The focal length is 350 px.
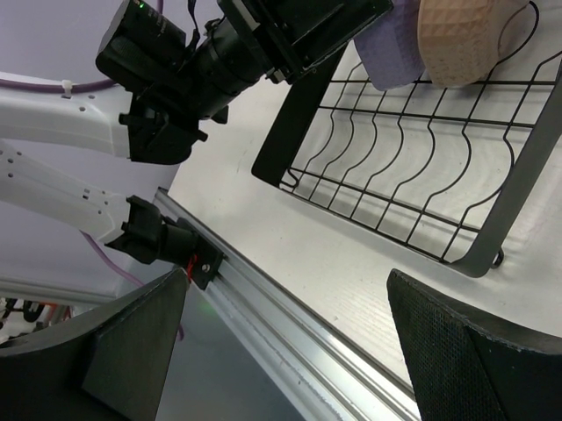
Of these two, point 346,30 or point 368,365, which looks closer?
point 346,30

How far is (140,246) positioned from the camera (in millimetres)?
545

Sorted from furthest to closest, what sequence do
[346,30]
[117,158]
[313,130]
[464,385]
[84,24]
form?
[117,158] > [84,24] > [313,130] > [346,30] > [464,385]

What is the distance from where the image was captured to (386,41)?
27.8 centimetres

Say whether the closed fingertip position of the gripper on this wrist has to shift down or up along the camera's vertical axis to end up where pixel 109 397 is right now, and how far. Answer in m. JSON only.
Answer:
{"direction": "down", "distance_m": 0.027}

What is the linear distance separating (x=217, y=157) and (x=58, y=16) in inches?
15.73

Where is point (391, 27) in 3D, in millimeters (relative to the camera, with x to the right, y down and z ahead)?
(81, -147, 267)

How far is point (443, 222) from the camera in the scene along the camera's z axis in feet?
0.99

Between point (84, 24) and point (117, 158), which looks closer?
point (84, 24)

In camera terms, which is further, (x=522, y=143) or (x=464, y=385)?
(x=522, y=143)

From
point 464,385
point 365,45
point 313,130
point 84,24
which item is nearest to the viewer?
point 464,385

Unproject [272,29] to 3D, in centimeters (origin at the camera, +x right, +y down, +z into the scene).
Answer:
(-1.2, -14.2, 26.0)

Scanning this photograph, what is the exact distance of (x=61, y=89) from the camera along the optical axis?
33.3 cm

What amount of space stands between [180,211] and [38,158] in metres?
0.31

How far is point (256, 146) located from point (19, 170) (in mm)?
328

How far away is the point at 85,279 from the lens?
0.81 metres

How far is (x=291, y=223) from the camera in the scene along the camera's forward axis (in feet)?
1.52

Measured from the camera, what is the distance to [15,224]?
706 millimetres

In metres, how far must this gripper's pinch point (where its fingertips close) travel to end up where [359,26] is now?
0.20

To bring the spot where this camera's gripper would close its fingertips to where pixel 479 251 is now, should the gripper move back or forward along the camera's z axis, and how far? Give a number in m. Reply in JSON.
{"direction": "forward", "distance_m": 0.090}

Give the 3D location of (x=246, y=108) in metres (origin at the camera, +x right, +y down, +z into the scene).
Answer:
(-0.079, -0.204, 0.654)

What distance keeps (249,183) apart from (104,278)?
20.37 inches

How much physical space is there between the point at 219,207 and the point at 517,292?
47.6 centimetres

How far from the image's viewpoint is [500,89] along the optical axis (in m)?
0.30

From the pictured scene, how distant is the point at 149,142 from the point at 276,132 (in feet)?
0.51

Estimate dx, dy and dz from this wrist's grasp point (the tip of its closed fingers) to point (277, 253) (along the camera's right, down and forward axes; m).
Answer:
(-0.012, 0.032, 0.314)

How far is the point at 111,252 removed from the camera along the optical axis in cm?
83.8
